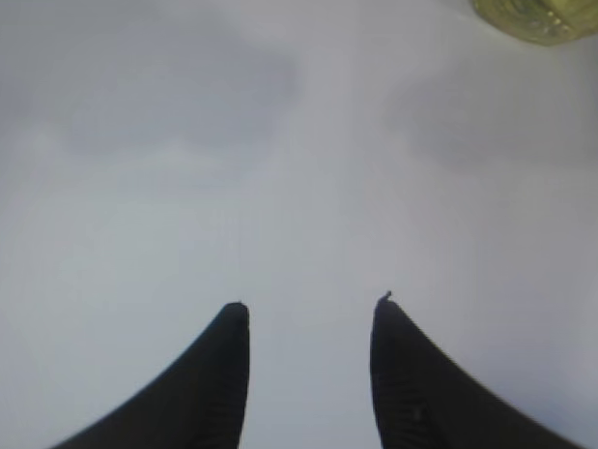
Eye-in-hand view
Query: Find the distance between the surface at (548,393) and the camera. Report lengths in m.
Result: The depth is 0.292 m.
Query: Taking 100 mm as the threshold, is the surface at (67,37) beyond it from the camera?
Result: yes
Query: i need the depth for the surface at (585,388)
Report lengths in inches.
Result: 11.5 in, roughly.
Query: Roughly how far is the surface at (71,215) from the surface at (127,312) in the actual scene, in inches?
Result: Roughly 2.4 in.
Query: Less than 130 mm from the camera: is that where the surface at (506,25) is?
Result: no
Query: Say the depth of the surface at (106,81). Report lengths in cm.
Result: About 24.4 cm.
